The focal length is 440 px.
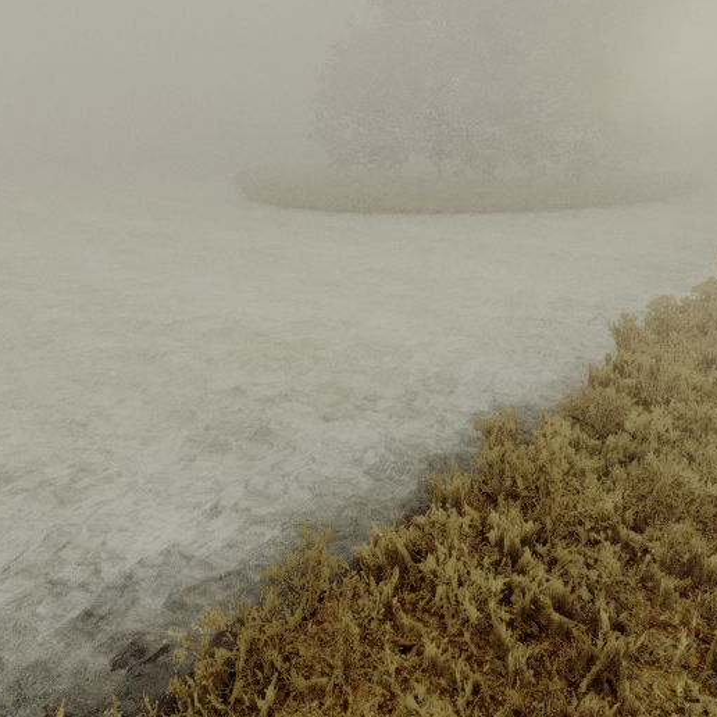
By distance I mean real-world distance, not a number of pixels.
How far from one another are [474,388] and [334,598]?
3.89m

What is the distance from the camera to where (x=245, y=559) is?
386 cm

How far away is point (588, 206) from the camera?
24621 mm

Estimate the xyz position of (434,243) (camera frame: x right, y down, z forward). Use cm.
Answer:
(281, -426, 1620)

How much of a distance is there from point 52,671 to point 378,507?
2.63 meters

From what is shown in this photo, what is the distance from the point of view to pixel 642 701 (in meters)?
2.78

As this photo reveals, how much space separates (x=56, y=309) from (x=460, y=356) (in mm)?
9017

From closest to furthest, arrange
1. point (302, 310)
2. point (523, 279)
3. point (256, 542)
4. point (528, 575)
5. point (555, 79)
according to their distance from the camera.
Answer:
1. point (528, 575)
2. point (256, 542)
3. point (302, 310)
4. point (523, 279)
5. point (555, 79)

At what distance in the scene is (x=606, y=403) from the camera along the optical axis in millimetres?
4998

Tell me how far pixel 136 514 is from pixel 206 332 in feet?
16.4

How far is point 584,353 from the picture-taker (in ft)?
24.3

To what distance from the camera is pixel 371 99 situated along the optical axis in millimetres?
31802

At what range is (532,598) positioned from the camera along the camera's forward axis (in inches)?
127

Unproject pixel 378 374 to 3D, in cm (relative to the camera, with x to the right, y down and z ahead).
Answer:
(33, 25, 718)

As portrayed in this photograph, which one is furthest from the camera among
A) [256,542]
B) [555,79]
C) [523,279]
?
[555,79]

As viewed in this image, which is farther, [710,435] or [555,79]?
[555,79]

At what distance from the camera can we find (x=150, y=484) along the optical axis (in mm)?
4910

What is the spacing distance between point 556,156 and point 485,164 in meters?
4.82

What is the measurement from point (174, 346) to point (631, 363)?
773 cm

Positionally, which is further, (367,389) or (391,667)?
(367,389)

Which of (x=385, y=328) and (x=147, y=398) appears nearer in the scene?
(x=147, y=398)
